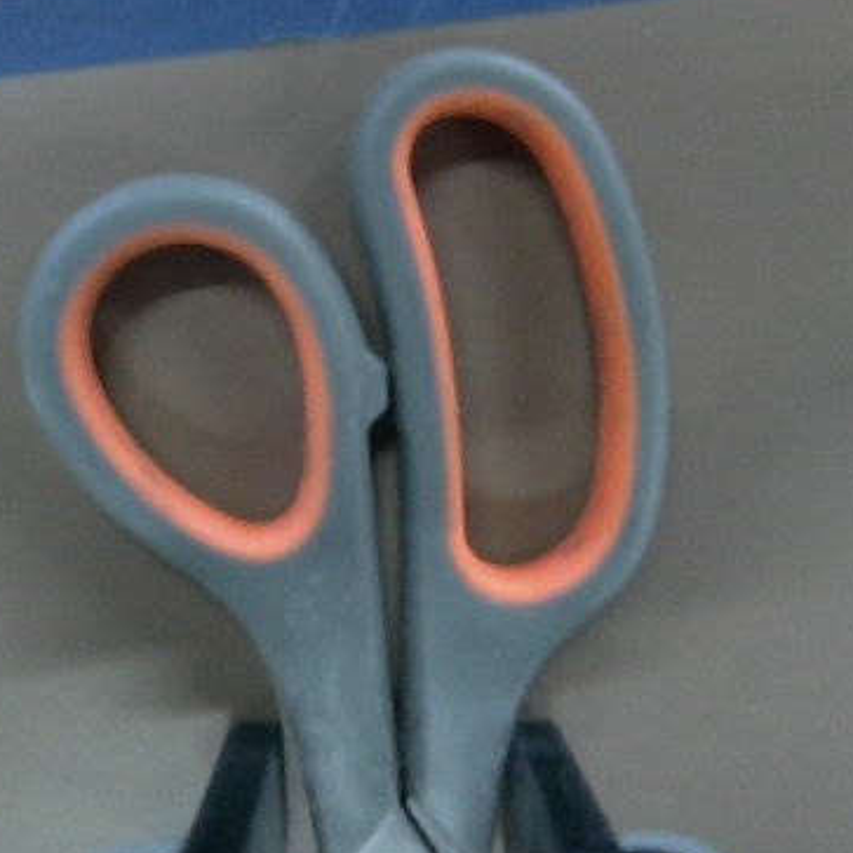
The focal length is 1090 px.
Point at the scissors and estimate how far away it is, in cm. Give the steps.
Location: (405, 793)
Endpoints: (225, 605), (664, 354)
Span in pixels = sqrt((664 - 225)^2 + (605 - 354)^2) = 506 px
True span: about 6.5 cm
Depth = focal length * true span / span in pixels = 1090 * 6.5 / 506 = 14.0 cm
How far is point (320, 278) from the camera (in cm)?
13.6
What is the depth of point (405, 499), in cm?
14.0
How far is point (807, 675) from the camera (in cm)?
15.5
